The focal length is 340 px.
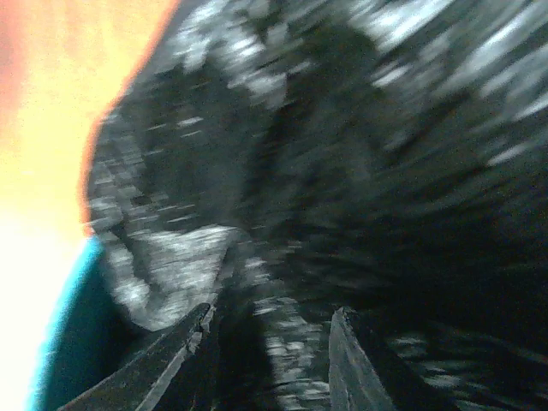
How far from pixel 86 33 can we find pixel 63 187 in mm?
232

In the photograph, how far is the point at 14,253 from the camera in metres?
0.338

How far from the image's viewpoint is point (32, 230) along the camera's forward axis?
35.1 centimetres

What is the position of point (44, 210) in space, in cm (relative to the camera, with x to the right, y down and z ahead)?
(-25.1, 0.7, 36.2)

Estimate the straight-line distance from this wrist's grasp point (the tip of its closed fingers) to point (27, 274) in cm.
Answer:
34.9

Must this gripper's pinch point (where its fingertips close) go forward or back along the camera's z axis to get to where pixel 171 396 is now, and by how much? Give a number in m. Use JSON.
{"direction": "back", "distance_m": 0.040}

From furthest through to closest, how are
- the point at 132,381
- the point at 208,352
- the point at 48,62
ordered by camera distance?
the point at 48,62 → the point at 208,352 → the point at 132,381

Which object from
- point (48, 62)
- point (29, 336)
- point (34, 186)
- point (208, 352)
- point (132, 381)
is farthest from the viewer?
point (48, 62)

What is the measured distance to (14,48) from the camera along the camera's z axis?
16.35 inches

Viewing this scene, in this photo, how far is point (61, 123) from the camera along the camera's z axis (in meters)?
0.402

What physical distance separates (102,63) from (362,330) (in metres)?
0.504

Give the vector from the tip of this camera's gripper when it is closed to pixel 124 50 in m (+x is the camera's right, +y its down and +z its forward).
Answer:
(-0.213, -0.250, 0.375)

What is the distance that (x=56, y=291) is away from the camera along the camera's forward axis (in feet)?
1.112

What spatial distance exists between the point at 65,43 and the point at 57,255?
289 millimetres

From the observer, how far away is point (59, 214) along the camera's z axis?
366 mm

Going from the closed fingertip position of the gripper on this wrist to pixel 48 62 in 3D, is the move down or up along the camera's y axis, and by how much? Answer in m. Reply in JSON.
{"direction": "up", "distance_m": 0.215}

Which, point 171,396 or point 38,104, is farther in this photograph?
point 38,104

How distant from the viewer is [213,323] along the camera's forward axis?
8.3 centimetres

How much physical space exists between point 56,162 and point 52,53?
159mm

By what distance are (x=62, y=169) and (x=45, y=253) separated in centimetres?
9.9

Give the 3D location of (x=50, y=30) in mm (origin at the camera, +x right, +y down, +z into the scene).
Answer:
(-298, -231, 442)

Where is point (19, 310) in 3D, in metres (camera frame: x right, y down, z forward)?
(-0.248, 0.104, 0.323)

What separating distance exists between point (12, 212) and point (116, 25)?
303 millimetres

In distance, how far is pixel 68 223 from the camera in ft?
1.199

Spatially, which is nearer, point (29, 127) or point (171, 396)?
point (171, 396)

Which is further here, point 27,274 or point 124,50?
point 124,50

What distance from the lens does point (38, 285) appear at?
0.335 m
